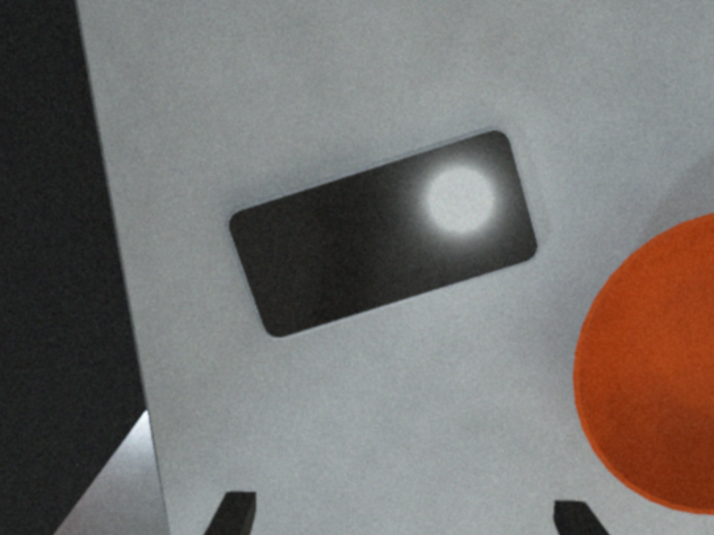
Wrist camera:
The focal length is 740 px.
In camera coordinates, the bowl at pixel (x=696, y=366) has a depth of 389 millimeters.
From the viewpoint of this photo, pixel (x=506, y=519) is 408 millimeters away.
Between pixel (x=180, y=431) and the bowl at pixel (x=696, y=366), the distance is 279 millimeters.
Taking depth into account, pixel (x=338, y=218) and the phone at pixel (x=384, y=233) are 24 millimeters apart.
